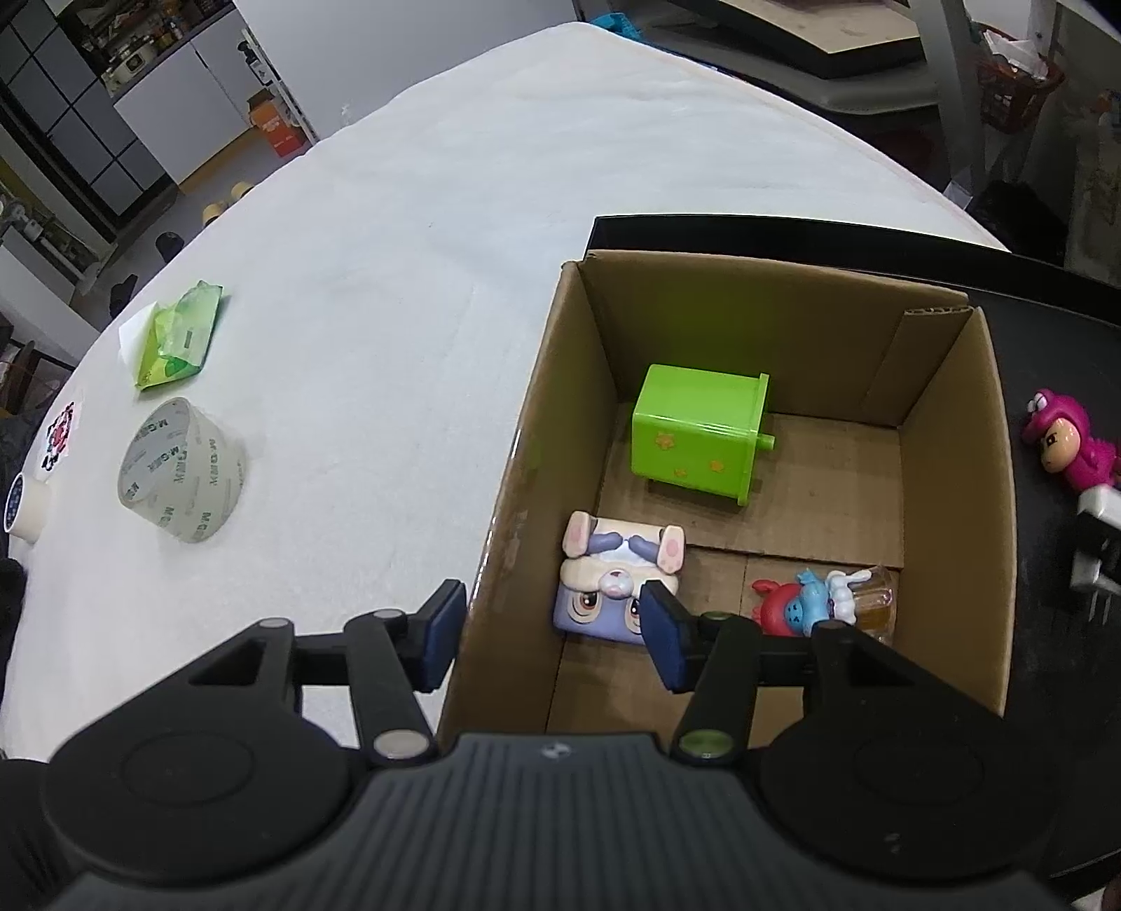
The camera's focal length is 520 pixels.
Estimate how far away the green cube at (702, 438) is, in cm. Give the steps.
Real size ≈ 4.5 cm
Edge pixels: (698, 489), (708, 371)
Size in pixels = sqrt((708 - 698)^2 + (489 - 371)^2) = 118 px
Distance from the camera = focal length * real size / size in pixels = 520 * 4.5 / 118 = 19.8 cm
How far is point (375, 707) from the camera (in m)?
0.068
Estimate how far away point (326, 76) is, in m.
1.053
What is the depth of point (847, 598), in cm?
17.1
